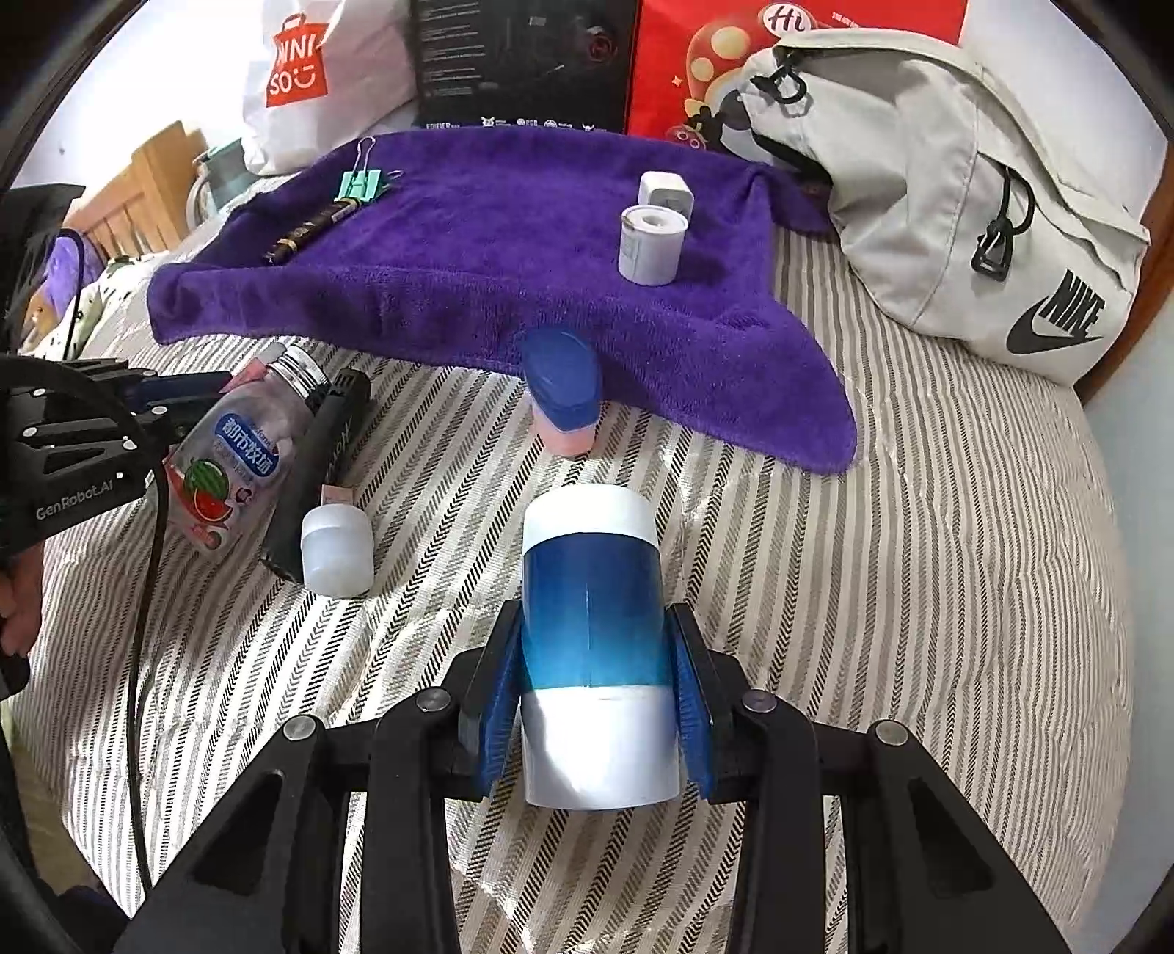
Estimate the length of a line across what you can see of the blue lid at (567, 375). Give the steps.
Physical span ~ 2.1 cm
Endpoints: (527, 385), (599, 369)
Apparent span = sqrt((599 - 527)**2 + (385 - 369)**2) = 74 px
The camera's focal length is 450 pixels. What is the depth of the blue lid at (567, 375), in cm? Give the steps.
Depth = focal length * physical span / apparent span = 450 * 2.1 / 74 = 12.8 cm
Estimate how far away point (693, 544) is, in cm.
14.0
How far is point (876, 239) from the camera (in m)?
0.191
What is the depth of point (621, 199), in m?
0.240
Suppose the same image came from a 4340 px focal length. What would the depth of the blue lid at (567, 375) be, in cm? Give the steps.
Depth = focal length * physical span / apparent span = 4340 * 2.1 / 74 = 123.2 cm
